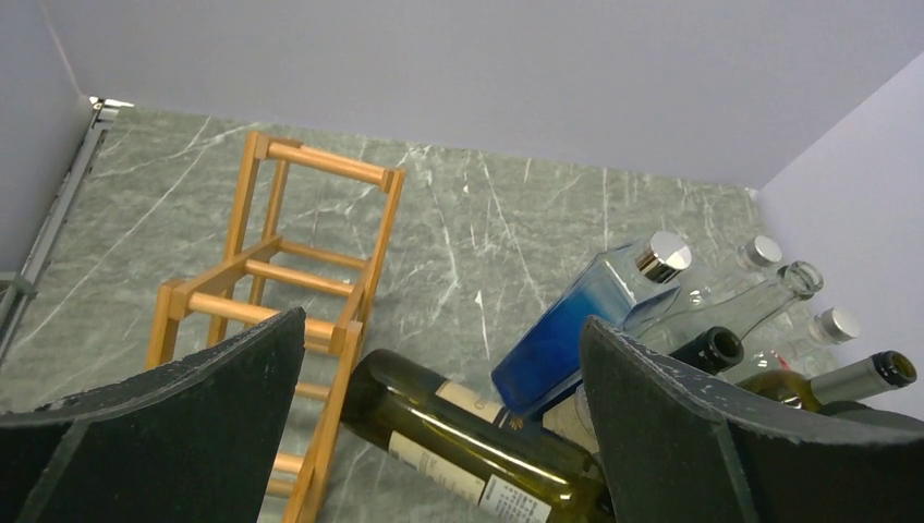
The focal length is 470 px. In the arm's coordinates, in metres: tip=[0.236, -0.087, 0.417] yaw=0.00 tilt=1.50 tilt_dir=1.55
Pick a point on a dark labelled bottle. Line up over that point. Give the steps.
Dark labelled bottle: pixel (884, 373)
Going straight down, the gripper lands at: (339, 503)
Error right in the image ~ 0.387 m
Error up in the image ~ 0.072 m
Image right, in the arm's axes = (cos(yaw), sin(yaw)) = (cos(0.00), sin(0.00)) = (1.000, 0.000)
Image up, in the arm's axes = (-sin(yaw), cos(yaw)) = (0.000, 1.000)
Move = error right * image right + error up * image up = 0.387 * (1.000, 0.000) + 0.072 * (0.000, 1.000) = (0.387, 0.072) m
New position = tip + move = (0.236, -0.087) + (0.387, 0.072) = (0.623, -0.015) m
Distance to move = sqrt(0.387**2 + 0.072**2) = 0.394 m
Lined up before the move (within 0.02 m)? 0.394 >= 0.02, so no
